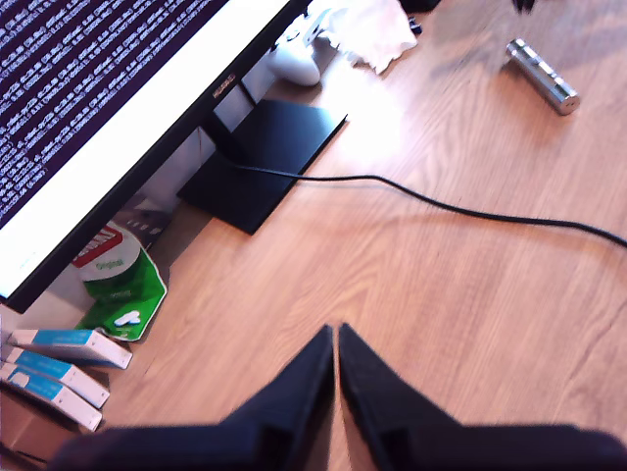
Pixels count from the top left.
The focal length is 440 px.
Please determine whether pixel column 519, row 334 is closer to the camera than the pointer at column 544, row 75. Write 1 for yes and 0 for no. 1
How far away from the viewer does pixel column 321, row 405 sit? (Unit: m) 0.101 m
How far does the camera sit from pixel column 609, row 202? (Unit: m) 0.306 m
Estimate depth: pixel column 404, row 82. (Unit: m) 0.507 m
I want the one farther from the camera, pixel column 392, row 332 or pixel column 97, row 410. pixel column 97, row 410
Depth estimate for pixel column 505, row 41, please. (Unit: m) 0.462 m
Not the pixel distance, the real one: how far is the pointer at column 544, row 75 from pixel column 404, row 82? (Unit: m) 0.161 m
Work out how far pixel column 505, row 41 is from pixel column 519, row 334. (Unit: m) 0.328 m
